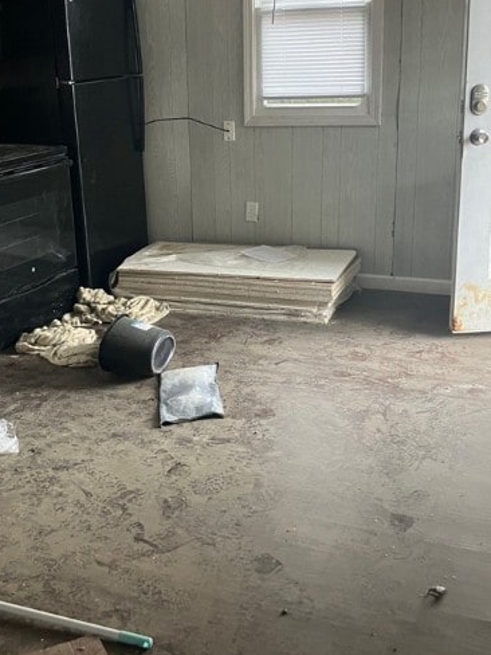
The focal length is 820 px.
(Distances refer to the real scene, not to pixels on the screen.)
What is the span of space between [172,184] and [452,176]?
1.71m

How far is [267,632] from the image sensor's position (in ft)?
7.09

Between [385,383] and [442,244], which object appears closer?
[385,383]

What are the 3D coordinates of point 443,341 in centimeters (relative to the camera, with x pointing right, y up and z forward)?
(97, -7, 408)

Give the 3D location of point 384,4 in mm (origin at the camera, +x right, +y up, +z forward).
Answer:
(751, 1748, 4388)

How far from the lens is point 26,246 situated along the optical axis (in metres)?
4.14

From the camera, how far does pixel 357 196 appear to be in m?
4.76

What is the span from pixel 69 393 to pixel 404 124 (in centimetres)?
238

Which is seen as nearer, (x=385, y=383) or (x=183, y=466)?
(x=183, y=466)

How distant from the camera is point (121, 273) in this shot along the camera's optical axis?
4739 millimetres

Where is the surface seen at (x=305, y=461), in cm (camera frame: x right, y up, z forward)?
(21, -48, 300)

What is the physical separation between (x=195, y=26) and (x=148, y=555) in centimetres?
340

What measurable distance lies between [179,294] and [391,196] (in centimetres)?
134

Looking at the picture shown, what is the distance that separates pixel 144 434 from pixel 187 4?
2.81m

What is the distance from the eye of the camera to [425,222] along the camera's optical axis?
15.3 feet

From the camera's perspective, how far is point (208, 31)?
4.77 metres

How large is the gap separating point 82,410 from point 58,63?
1968 millimetres

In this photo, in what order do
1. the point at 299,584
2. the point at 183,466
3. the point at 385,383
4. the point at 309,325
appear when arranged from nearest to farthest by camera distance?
the point at 299,584, the point at 183,466, the point at 385,383, the point at 309,325

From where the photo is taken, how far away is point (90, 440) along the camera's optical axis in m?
3.18

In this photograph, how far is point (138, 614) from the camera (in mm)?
2228

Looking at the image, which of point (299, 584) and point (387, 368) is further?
point (387, 368)

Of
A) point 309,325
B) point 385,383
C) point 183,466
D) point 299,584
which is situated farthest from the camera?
point 309,325

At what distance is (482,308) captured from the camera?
4.10m
